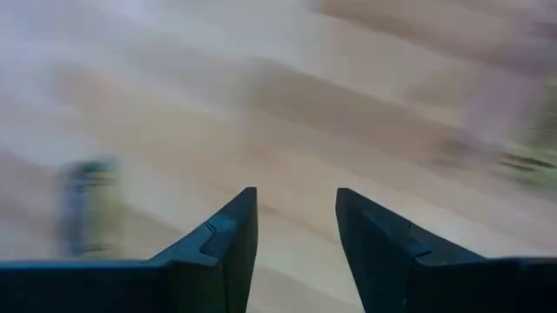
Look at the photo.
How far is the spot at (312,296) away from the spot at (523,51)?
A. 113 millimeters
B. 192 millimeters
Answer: B
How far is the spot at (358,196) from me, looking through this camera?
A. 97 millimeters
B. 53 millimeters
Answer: A
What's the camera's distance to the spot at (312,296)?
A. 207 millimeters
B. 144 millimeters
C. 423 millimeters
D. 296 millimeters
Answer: A
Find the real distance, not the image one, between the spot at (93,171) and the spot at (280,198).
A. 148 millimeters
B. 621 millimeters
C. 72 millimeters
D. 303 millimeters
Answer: A
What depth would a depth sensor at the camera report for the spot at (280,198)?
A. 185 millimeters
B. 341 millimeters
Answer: A
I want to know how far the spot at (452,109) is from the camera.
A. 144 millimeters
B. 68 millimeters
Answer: A
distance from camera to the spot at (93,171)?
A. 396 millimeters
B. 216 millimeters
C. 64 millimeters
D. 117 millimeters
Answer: B
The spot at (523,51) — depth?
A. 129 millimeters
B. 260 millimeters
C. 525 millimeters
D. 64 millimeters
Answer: A
